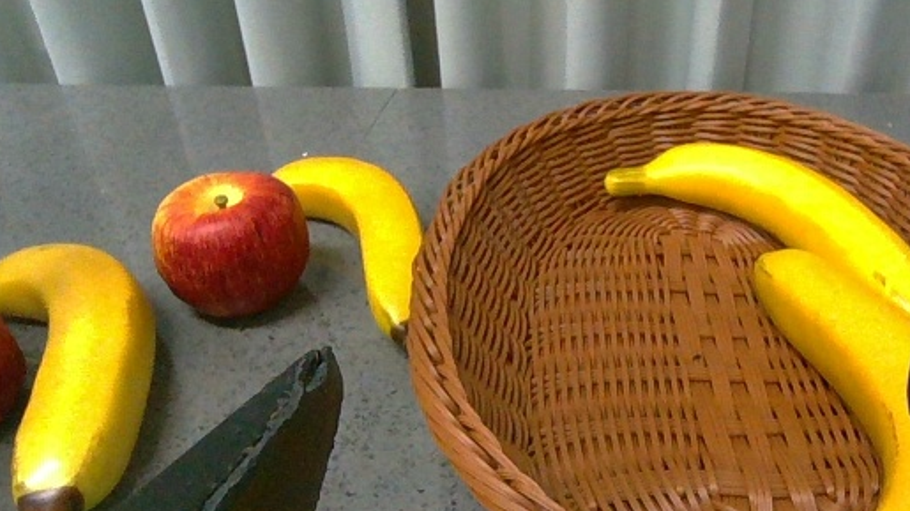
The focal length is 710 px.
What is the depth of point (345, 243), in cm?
41.7
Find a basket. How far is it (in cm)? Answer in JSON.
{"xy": [610, 389], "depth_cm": 30.0}
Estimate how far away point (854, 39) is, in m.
0.635
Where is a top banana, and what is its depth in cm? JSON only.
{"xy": [776, 191], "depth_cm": 38.0}
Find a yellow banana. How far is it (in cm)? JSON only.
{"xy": [83, 412], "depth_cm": 26.0}
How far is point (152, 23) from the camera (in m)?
0.610
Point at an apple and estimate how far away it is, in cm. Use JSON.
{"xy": [230, 230], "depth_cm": 33.0}
